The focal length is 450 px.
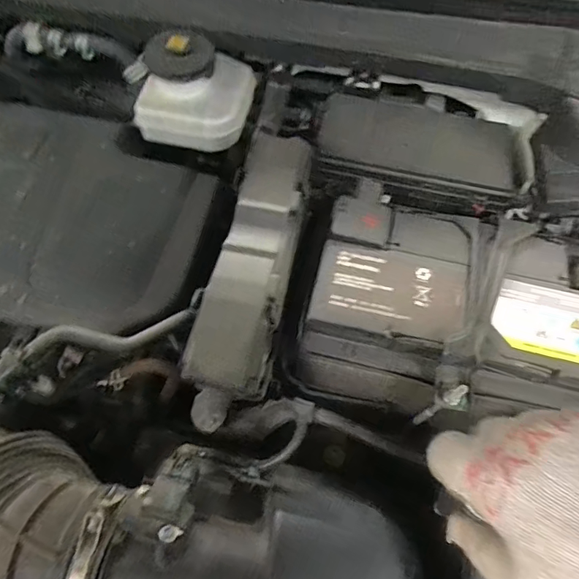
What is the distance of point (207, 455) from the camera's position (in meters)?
0.36

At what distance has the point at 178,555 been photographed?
293 mm

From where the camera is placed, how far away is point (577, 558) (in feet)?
0.55

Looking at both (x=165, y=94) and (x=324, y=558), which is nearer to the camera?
(x=324, y=558)

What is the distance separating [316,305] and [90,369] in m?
0.23

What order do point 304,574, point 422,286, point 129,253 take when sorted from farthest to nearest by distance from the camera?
point 129,253 → point 422,286 → point 304,574

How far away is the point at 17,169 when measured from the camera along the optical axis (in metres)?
0.49

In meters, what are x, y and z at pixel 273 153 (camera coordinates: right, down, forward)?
(-0.015, -0.129, 0.429)

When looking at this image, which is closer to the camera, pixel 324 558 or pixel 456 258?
pixel 324 558

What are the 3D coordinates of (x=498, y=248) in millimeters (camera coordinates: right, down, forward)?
(188, -36, 405)

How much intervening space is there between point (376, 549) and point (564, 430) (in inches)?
7.63

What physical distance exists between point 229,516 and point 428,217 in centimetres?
31.2

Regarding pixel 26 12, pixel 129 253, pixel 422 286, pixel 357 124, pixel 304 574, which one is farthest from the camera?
pixel 26 12

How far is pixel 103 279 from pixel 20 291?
0.07 metres

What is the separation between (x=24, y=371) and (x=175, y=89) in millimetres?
308

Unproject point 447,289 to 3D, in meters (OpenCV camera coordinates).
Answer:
(0.137, 0.000, 0.389)

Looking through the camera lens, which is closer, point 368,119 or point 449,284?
point 449,284

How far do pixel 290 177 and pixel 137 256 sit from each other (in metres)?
0.17

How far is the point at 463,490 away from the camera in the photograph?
8.11 inches

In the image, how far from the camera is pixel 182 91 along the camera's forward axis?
467 millimetres

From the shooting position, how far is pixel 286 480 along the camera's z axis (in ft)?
1.16

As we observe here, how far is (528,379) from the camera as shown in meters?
0.36

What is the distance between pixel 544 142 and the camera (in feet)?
1.63
